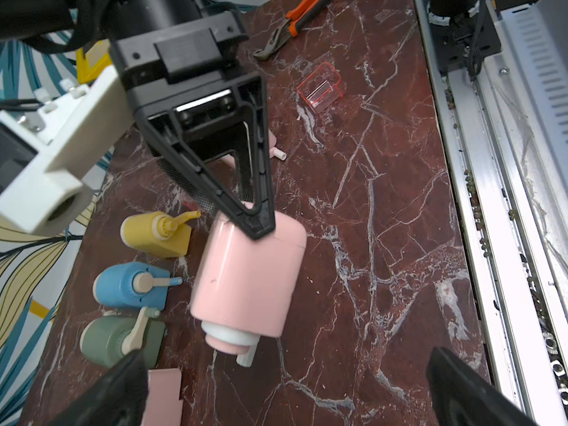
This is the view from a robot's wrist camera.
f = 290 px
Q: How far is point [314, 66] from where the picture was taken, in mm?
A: Depth: 499 mm.
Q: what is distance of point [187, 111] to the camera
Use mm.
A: Roughly 140 mm from the viewpoint.
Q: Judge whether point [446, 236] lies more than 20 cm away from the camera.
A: Yep.
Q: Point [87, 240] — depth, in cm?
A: Point [87, 240] sits about 62.2 cm away.
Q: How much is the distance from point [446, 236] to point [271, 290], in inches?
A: It's about 9.1 in.
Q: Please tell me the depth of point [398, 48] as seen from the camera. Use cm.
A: About 42.8 cm from the camera.
